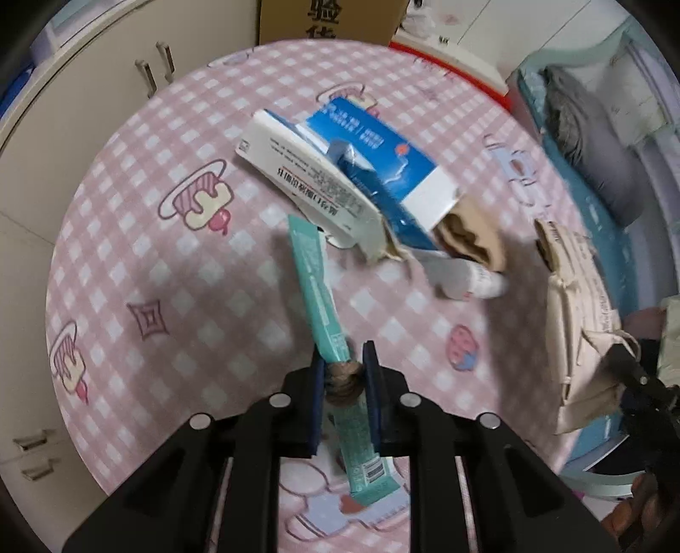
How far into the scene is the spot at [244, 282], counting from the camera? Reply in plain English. Approximately 13.3 cm.
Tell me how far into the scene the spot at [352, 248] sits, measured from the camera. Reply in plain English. Depth: 14.9 cm.
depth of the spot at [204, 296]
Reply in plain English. That's 12.6 cm.
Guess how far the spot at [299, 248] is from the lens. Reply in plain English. 11.2 cm, roughly.
